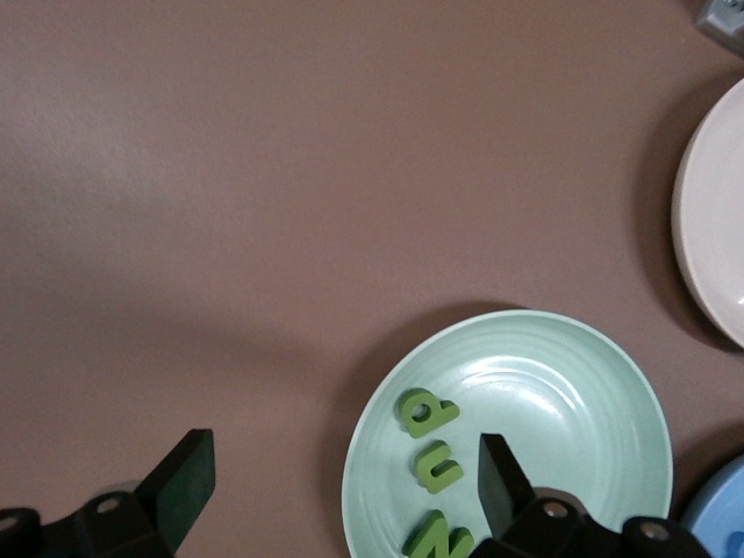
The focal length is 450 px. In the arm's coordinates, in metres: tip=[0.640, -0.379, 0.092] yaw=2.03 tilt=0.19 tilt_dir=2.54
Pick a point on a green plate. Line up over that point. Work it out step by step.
Green plate: at (530, 377)
Spot straight below the gripper: (329, 392)
Offset right in the picture ≈ 0.122 m
Offset up in the picture ≈ 0.003 m
Picture right, in the arm's axes = (cos(yaw), sin(yaw)) = (cos(2.03), sin(2.03)) = (-0.443, 0.896)
Picture up, in the arm's axes = (-sin(yaw), cos(yaw)) = (-0.896, -0.443)
Move = offset right × picture right + offset up × picture up = 0.122 × (-0.443, 0.896) + 0.003 × (-0.896, -0.443) = (-0.057, 0.108) m
Target = tip + move = (0.640, -0.379) + (-0.057, 0.108) = (0.583, -0.271) m
Distance to move = √((-0.057)² + 0.108²) = 0.122 m
Lined up already (within 0.02 m)? 0.122 ≥ 0.02, so no
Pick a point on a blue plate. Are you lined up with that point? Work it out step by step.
Blue plate: at (714, 517)
Spot straight below the gripper: (329, 392)
Offset right in the picture ≈ 0.245 m
Offset up in the picture ≈ -0.095 m
Picture right, in the arm's axes = (cos(yaw), sin(yaw)) = (cos(2.03), sin(2.03)) = (-0.443, 0.896)
Picture up, in the arm's axes = (-sin(yaw), cos(yaw)) = (-0.896, -0.443)
Move = offset right × picture right + offset up × picture up = 0.245 × (-0.443, 0.896) + (-0.095) × (-0.896, -0.443) = (-0.023, 0.262) m
Target = tip + move = (0.640, -0.379) + (-0.023, 0.262) = (0.617, -0.117) m
Distance to move = √((-0.023)² + 0.262²) = 0.263 m
Lined up (within 0.02 m)? 0.263 ≥ 0.02, so no
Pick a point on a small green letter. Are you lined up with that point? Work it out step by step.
Small green letter: at (422, 413)
Spot straight below the gripper: (329, 392)
Offset right in the picture ≈ 0.053 m
Offset up in the picture ≈ -0.014 m
Picture right, in the arm's axes = (cos(yaw), sin(yaw)) = (cos(2.03), sin(2.03)) = (-0.443, 0.896)
Picture up, in the arm's axes = (-sin(yaw), cos(yaw)) = (-0.896, -0.443)
Move = offset right × picture right + offset up × picture up = 0.053 × (-0.443, 0.896) + (-0.014) × (-0.896, -0.443) = (-0.011, 0.054) m
Target = tip + move = (0.640, -0.379) + (-0.011, 0.054) = (0.629, -0.325) m
Distance to move = √((-0.011)² + 0.054²) = 0.055 m
Lined up (within 0.02 m)? 0.055 ≥ 0.02, so no
